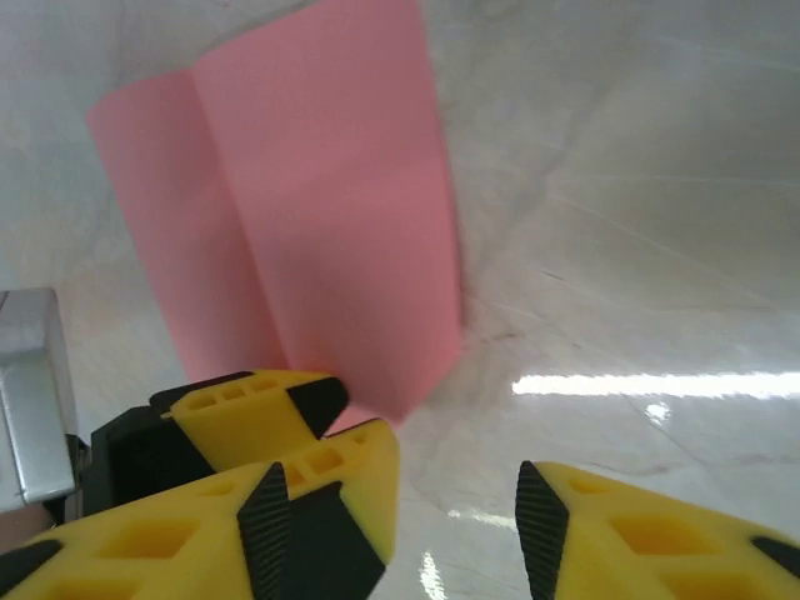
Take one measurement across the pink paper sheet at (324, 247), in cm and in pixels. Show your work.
True span ≈ 14.2 cm
Endpoints: (241, 36), (391, 417)
Span in the image = √((391 - 241)² + (417 - 36)²) = 409 px
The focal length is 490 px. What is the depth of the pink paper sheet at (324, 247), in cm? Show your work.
Distance from the camera = focal length · true span / span in the image = 490 · 14.2 / 409 = 17.0 cm
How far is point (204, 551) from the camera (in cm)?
6.1
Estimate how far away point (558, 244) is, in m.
0.124
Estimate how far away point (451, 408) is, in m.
0.169
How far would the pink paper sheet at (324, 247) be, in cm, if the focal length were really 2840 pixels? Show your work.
Distance from the camera = focal length · true span / span in the image = 2840 · 14.2 / 409 = 98.6 cm
